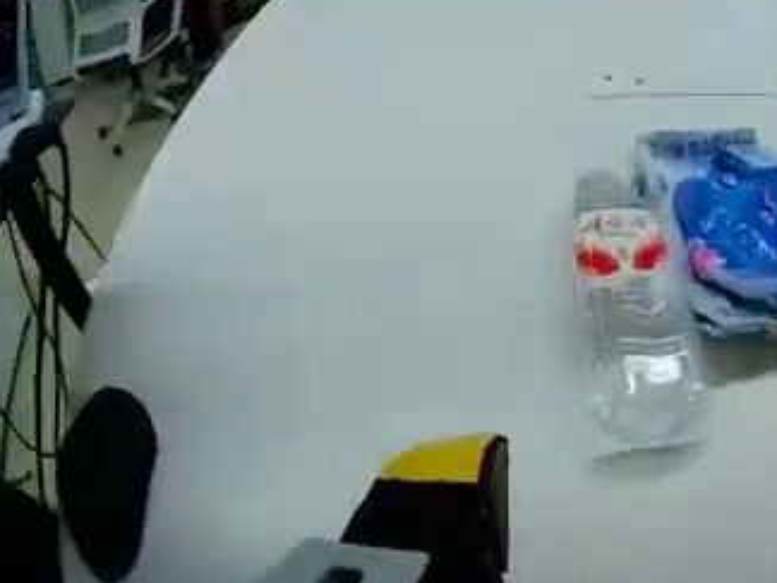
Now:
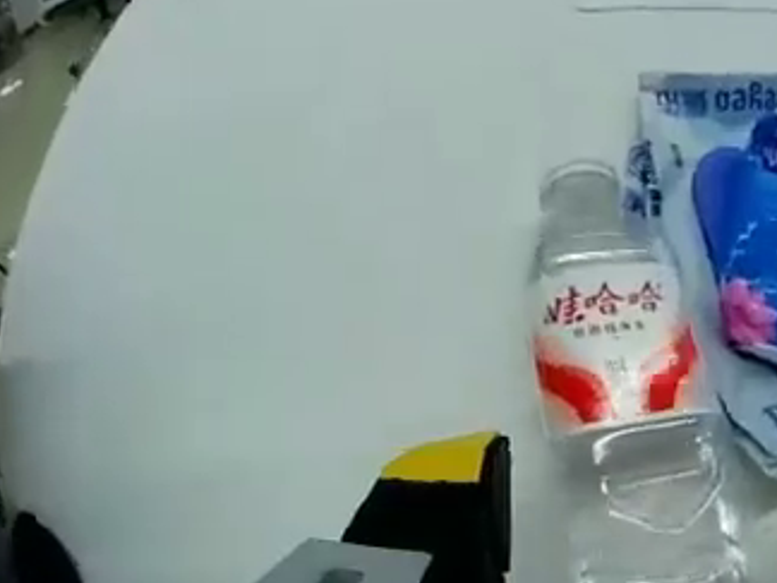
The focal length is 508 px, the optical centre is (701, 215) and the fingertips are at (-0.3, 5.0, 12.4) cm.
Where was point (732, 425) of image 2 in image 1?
[696, 315]
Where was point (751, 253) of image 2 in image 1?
[711, 232]
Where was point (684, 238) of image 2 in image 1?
[667, 228]
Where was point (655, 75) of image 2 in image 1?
[648, 134]
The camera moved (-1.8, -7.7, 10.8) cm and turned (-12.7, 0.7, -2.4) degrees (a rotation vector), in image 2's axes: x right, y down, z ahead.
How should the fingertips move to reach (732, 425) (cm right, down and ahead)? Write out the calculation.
Same point in image 1: (696, 315)
Lens distortion: small
Corrected for the turn = (696, 315) rotated by (12.7, -0.7, 2.4) degrees = (688, 201)
Parallax in y = 201 - 425 = -224 px
Pixels from centre = 201 - 215 = -14 px
Depth = (focal length · move down - pixels from centre · move ahead) / parallax = (508 · (-7.7) - (-14) · 10.8) / (-224) = (-3911.6 - (-151.2)) / (-224) = -3760.4 / (-224) = 16.8 cm
Right of the camera ≈ 1.1 cm
Down from the camera ≈ 7.4 cm
Offset = (right, down, depth) - fingertips = (1.1, 7.4, 16.8) - (-0.3, 5.0, 12.4) = (1.4, 2.4, 4.4) cm
Between the fingers? no
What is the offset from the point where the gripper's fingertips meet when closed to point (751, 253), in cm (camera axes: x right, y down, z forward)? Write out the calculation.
Same point in image 1: (711, 232)
Lens distortion: small
Corrected for the turn = (711, 232) rotated by (12.7, -0.7, 2.4) degrees = (707, 119)
Parallax in y = 119 - 253 = -134 px
Pixels from centre = 119 - 215 = -96 px
Depth = (focal length · move down - pixels from centre · move ahead) / parallax = (508 · (-7.7) - (-96) · 10.8) / (-134) = (-3911.6 - (-1036.8)) / (-134) = -2874.8 / (-134) = 21.5 cm
Right of the camera = (x - centre x) · depth / focal length = (751 - 701) · 21.5 / 508 = 2.1 cm
Down from the camera = (y - centre y) · depth / focal length = (253 - 215) · 21.5 / 508 = 1.6 cm
Offset = (right, down, depth) - fingertips = (2.1, 1.6, 21.5) - (-0.3, 5.0, 12.4) = (2.4, -3.4, 9.1) cm
Between the fingers? no
